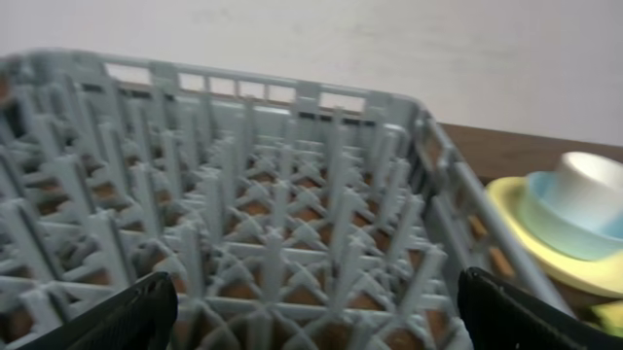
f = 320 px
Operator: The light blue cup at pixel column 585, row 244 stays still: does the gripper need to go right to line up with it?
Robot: Yes
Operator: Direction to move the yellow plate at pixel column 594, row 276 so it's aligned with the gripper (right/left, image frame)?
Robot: Left
